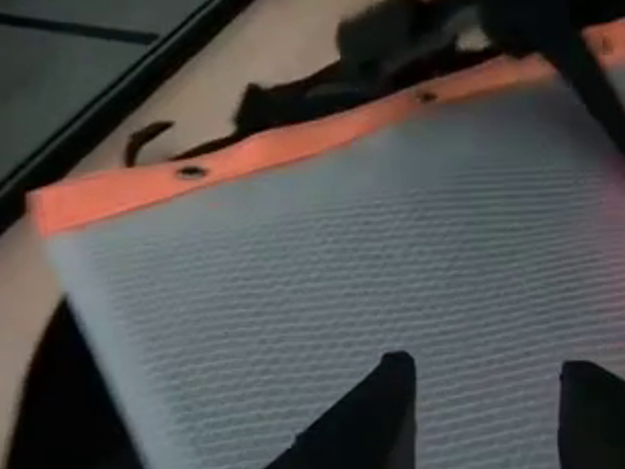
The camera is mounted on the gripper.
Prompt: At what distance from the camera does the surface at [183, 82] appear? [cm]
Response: About 52.2 centimetres

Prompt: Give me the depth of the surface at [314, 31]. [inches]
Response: About 20.6 inches

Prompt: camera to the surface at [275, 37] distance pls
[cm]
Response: About 53.2 centimetres

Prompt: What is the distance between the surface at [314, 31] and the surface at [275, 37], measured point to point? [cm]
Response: About 3.1 centimetres

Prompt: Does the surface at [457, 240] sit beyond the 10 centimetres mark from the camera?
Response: Yes

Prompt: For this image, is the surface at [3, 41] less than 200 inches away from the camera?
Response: Yes

